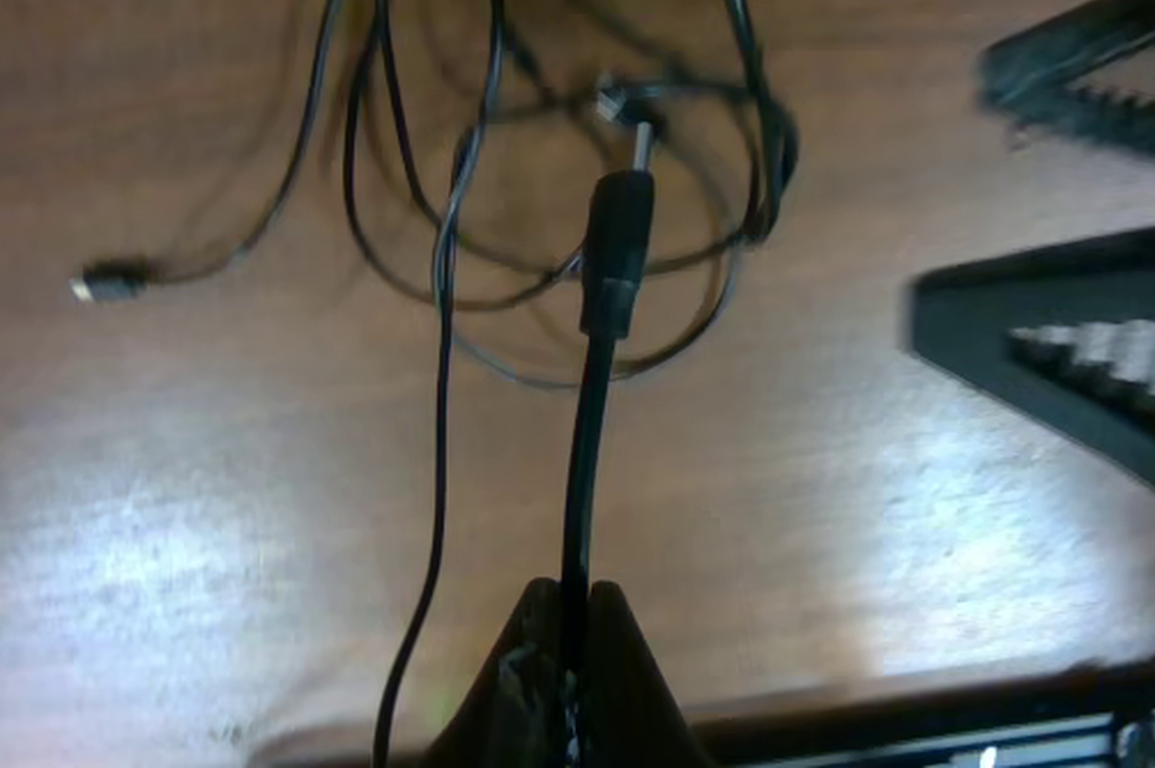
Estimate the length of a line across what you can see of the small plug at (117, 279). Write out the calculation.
Real size ≈ 3.1 cm
Opposite edges: (70, 284), (150, 277)
Size in the image = √((150 − 70)² + (284 − 277)²) = 80 px
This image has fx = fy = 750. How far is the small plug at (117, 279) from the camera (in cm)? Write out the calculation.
Depth = focal length × real size ÷ size in the image = 750 × 3.1 ÷ 80 = 29.1 cm
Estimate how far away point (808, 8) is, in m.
0.261
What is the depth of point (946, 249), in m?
0.296
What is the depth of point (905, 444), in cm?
32.9
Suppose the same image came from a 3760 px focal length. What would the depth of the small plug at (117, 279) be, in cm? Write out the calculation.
Depth = focal length × real size ÷ size in the image = 3760 × 3.1 ÷ 80 = 145.7 cm
